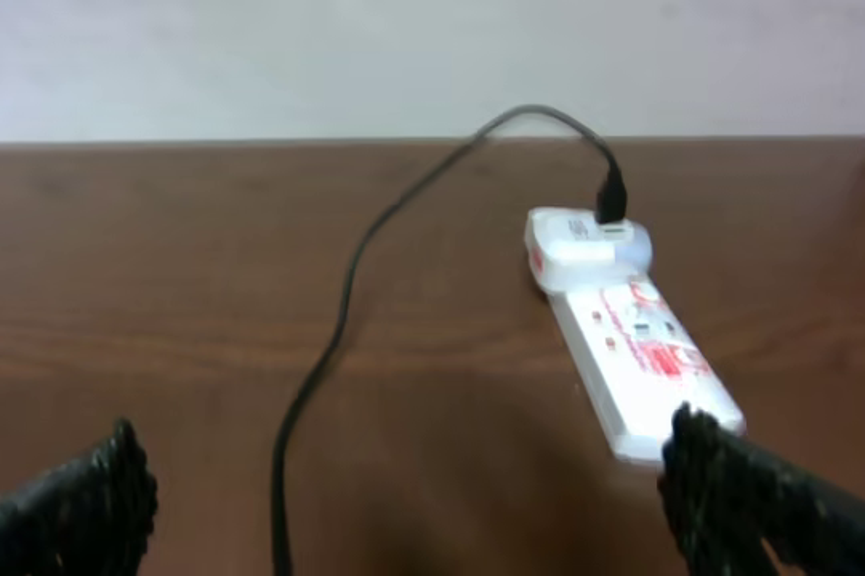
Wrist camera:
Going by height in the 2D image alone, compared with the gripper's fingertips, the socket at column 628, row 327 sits higher.
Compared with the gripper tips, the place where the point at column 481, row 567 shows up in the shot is lower.
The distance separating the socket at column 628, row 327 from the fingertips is 0.240 m.
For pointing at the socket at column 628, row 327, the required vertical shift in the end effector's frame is down.
